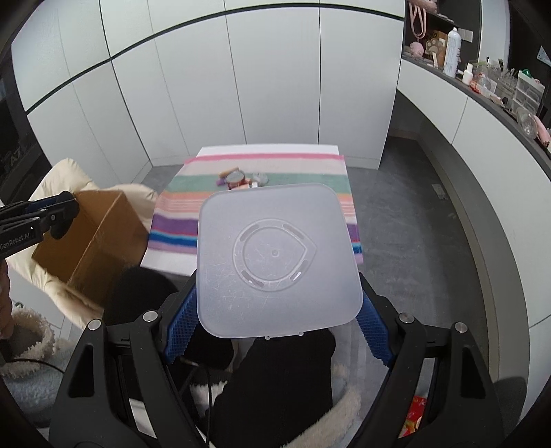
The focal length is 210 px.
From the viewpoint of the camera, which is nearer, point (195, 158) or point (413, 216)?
point (195, 158)

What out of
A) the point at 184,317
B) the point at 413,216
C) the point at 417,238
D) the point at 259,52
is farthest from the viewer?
the point at 413,216

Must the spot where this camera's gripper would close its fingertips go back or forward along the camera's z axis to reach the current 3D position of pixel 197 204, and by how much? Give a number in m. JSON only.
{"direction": "forward", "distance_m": 0.470}

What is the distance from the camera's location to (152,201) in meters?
0.58

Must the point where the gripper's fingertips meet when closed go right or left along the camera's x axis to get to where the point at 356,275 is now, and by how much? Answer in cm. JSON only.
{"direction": "right", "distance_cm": 3.9}

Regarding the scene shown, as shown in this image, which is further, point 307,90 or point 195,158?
point 307,90

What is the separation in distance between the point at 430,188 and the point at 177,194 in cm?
152.2

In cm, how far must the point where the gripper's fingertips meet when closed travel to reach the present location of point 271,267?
3.2

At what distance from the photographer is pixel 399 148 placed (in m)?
1.51

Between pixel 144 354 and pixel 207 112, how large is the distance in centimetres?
138.4

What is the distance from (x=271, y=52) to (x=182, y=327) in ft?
3.88

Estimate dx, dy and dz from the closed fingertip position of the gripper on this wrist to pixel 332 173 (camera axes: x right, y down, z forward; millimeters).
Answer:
(175, -174, 514)

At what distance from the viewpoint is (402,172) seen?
131.0cm

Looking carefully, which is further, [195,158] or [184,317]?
[195,158]

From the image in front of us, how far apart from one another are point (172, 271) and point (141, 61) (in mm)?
1333

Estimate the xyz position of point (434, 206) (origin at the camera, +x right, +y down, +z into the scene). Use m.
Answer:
(1.017, -0.067, 1.093)

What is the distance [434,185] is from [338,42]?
114.5 cm

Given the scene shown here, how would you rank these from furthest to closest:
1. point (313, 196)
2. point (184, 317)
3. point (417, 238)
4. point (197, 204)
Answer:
point (417, 238) → point (197, 204) → point (313, 196) → point (184, 317)

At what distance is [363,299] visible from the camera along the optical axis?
0.09 metres

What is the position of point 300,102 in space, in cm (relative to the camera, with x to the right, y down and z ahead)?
(13.7, -64.6, 107.1)

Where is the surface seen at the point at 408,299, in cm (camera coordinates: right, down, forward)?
(60.1, 37.3, 77.4)

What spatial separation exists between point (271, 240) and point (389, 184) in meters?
1.37

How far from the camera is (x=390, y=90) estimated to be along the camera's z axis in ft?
2.93

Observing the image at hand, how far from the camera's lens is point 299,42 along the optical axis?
0.79 meters

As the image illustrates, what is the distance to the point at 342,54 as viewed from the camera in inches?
31.69

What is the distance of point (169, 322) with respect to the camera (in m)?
0.07

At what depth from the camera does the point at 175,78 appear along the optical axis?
0.98 m
